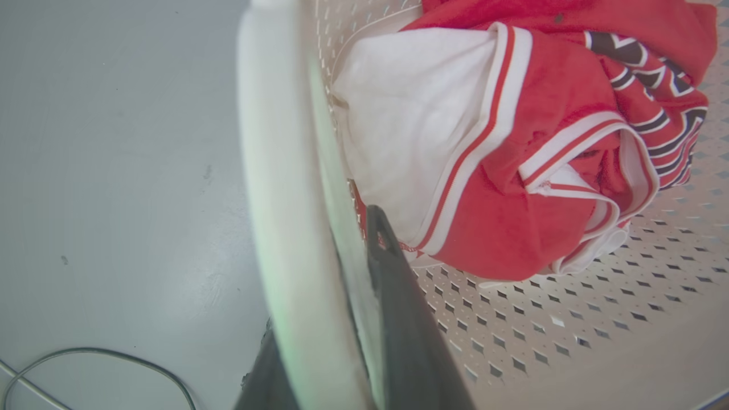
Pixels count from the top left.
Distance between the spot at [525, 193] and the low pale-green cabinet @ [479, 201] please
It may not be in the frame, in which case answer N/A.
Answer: N/A
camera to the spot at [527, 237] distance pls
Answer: 202 millimetres
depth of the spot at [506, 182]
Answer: 194 millimetres
